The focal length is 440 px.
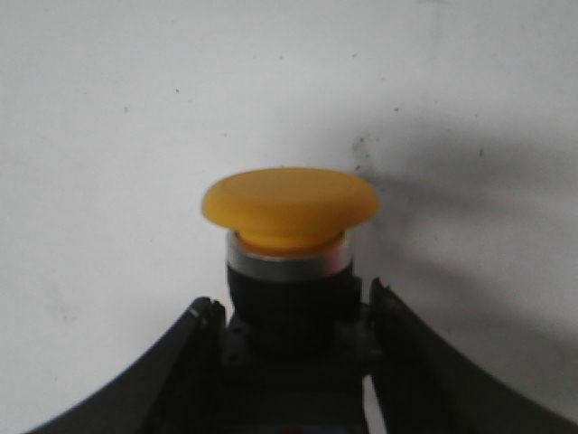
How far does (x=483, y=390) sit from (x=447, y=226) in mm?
84

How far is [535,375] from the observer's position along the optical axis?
146 millimetres

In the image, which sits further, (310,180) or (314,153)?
(314,153)

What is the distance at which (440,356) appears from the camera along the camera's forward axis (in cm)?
8.0

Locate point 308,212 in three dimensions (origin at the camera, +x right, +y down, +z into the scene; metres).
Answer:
(0.005, 0.001, 0.094)

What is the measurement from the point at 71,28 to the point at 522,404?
0.621 feet

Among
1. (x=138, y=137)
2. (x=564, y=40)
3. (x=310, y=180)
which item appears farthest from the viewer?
(x=138, y=137)

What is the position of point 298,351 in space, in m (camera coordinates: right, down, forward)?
(0.003, 0.032, 0.099)

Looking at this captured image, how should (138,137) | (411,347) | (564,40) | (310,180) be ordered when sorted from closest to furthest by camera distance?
(411,347) < (310,180) < (564,40) < (138,137)

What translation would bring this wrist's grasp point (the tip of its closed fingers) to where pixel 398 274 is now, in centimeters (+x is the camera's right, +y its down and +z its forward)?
(3.6, -0.9, 3.7)

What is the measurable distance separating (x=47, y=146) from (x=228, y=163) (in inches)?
3.08

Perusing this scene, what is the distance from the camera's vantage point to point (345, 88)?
15.3 centimetres

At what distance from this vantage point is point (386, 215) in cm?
15.3

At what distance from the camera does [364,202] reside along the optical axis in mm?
115

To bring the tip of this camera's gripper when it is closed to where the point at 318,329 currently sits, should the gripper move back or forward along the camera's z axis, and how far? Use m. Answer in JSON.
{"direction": "back", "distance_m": 0.017}

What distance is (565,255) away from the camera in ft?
0.464

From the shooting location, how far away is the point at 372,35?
150 millimetres

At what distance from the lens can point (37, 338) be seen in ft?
0.625

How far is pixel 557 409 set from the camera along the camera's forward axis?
145 millimetres

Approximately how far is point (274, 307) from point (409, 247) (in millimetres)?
71

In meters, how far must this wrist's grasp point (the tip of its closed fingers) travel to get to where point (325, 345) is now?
0.017

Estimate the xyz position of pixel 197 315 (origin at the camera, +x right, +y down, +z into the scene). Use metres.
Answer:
(-0.021, 0.025, 0.104)

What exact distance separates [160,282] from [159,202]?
3.2cm

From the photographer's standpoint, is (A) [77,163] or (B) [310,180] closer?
(B) [310,180]

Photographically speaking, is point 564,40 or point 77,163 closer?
point 564,40

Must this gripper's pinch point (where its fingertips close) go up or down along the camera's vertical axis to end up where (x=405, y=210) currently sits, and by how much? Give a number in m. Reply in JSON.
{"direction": "up", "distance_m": 0.031}
